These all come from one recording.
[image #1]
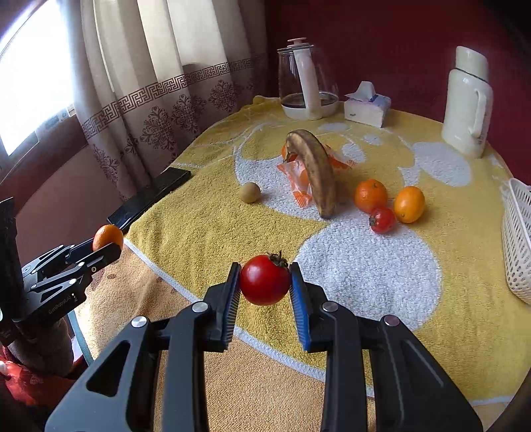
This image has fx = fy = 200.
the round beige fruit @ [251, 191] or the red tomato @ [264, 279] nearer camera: the red tomato
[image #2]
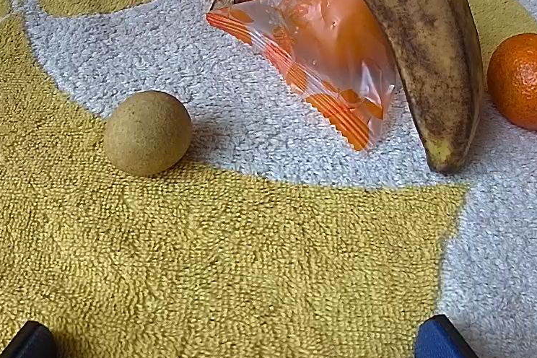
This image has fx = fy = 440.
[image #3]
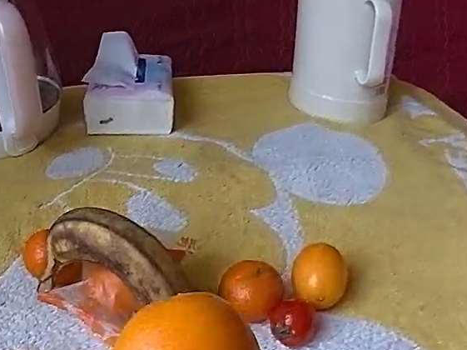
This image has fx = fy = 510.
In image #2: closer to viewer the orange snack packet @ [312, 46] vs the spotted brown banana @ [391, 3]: the spotted brown banana
